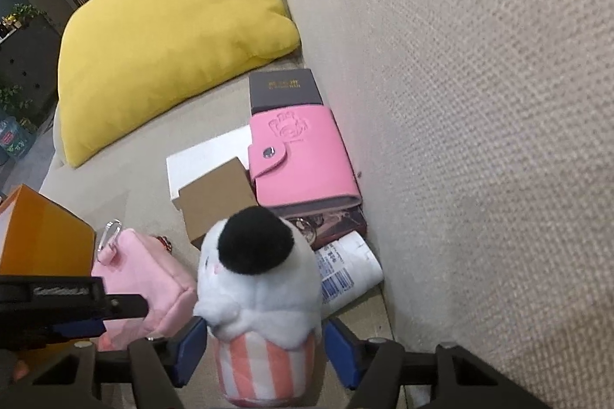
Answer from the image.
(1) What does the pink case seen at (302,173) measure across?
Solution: about 7.6 centimetres
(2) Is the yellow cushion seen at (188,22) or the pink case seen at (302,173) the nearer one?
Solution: the pink case
